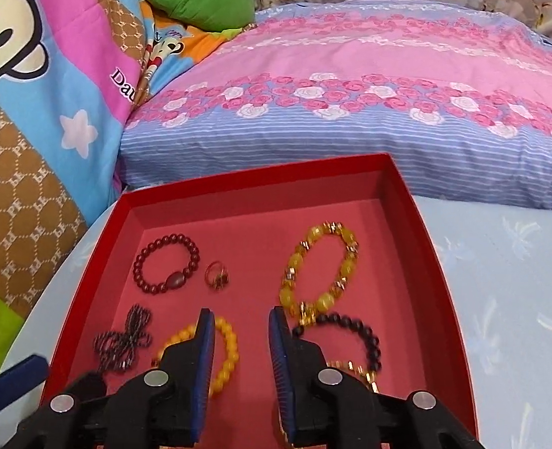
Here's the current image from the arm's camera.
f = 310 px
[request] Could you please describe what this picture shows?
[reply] A black gripper reaches over a red tray holding several beaded bracelets, a small ring and a bundle of dark cord or chain, with colourful patterned fabrics behind it.
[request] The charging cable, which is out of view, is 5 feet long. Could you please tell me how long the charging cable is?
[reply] 5 feet long.
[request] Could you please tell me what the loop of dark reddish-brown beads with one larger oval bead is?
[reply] It looks like a beaded bracelet.
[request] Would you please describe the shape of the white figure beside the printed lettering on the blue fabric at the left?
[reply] It is shaped like a five-pointed star.
[request] what depth is the shallow red cardboard tray at (447, 306) at
[reply] approx. 14.3 centimetres
[request] How far is the spot at (217, 277) from me, looking through this camera?
[reply] approx. 23.7 centimetres
[request] distance from the spot at (217, 277) to the shallow red cardboard tray at (447, 306)?
[reply] approx. 16.6 centimetres
[request] Which one is more in the foreground, the point at (46, 42) or the point at (264, 412)?
[reply] the point at (264, 412)
